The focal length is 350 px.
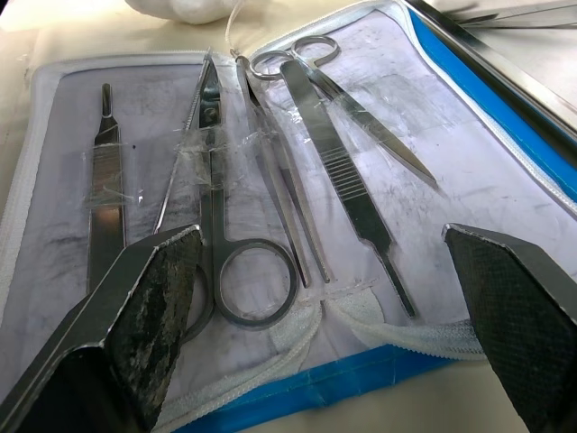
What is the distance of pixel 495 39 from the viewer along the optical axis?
168 mm

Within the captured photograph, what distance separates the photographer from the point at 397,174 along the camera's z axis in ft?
0.386

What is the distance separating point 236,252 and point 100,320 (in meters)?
0.051

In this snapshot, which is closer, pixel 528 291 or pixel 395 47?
pixel 528 291

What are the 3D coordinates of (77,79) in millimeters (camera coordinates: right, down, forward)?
(-96, -61, 159)

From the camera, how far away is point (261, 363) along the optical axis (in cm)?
8.7

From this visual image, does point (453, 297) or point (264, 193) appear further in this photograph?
point (264, 193)

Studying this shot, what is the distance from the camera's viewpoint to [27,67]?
0.601 feet

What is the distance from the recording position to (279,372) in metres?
0.085

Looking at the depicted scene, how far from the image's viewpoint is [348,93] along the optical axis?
5.83 inches

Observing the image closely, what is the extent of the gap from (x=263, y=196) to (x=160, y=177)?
0.038 m

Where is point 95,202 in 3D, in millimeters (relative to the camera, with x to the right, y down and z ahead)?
(-63, -4, 115)

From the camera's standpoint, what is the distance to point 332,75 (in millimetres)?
157

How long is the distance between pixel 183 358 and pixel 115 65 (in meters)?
0.142

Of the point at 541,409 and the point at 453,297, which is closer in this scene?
the point at 541,409

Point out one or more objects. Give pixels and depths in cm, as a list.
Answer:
- scalpel handle (106, 189): 11.8 cm

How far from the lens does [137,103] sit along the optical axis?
148 mm
